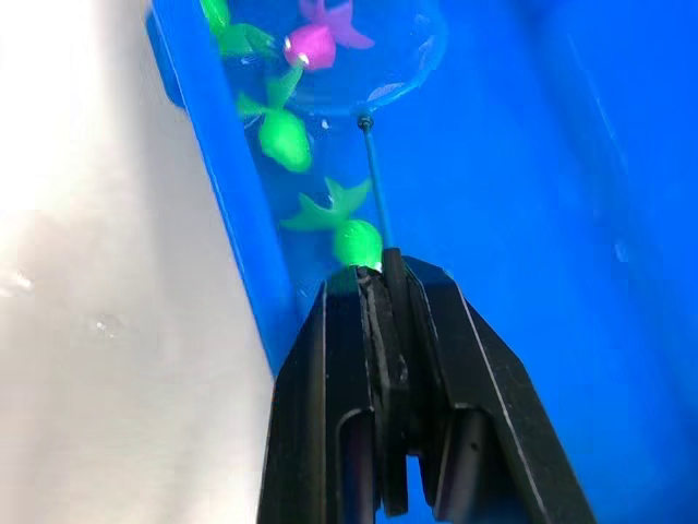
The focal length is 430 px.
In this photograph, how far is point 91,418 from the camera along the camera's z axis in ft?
0.45

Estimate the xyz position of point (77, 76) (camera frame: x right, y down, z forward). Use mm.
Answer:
(-103, -69, 160)

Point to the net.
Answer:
(372,175)

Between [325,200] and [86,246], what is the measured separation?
8.5 cm

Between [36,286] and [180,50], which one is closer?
[180,50]

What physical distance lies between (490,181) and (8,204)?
179 millimetres

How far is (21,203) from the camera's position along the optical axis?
0.14 m

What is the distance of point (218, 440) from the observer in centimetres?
14.0

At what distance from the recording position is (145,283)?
150 millimetres

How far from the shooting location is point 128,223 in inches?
6.01

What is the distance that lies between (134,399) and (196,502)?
1.55 inches

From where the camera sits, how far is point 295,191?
15.4cm

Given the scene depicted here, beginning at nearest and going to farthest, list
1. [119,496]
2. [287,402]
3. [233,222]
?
[287,402]
[233,222]
[119,496]

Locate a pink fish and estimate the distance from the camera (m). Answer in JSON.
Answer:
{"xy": [316, 43], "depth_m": 0.152}

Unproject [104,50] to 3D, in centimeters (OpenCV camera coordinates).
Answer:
(-9.6, -8.1, 16.3)

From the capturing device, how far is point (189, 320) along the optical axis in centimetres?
14.9

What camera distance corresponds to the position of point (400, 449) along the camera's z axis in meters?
0.06

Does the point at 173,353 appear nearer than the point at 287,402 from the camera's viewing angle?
No

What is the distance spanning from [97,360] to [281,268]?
9.0cm
